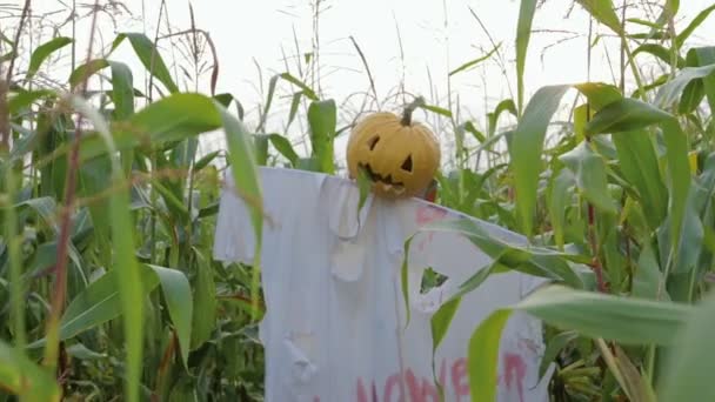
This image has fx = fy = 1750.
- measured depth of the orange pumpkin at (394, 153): 4.23 metres.
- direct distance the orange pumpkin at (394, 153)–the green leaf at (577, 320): 1.72 metres.
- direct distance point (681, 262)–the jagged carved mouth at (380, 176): 0.88 metres.
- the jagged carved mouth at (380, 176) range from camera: 4.25 metres.
